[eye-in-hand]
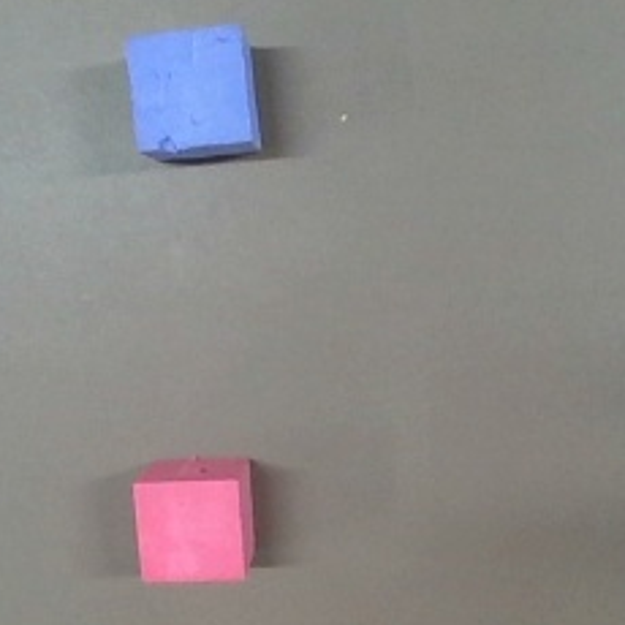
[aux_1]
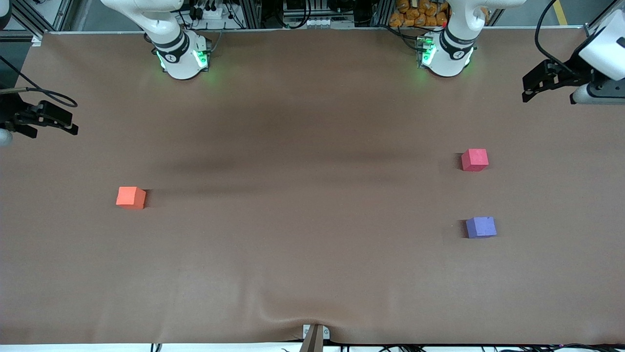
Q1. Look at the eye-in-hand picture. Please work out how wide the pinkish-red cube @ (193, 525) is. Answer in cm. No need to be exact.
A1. approx. 7 cm

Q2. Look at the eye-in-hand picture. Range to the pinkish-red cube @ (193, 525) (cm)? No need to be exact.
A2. approx. 60 cm

